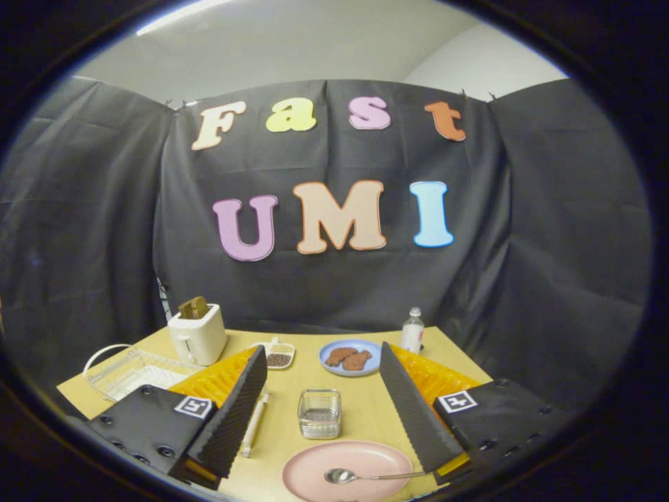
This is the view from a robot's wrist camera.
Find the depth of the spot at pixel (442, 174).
The spot at pixel (442, 174) is at a depth of 83.9 cm.
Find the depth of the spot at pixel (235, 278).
The spot at pixel (235, 278) is at a depth of 94.0 cm.
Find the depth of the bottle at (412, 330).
The bottle at (412, 330) is at a depth of 55.5 cm.
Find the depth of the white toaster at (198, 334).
The white toaster at (198, 334) is at a depth of 50.7 cm.
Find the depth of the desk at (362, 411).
The desk at (362, 411) is at a depth of 37.9 cm.
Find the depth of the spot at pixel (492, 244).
The spot at pixel (492, 244) is at a depth of 78.2 cm.
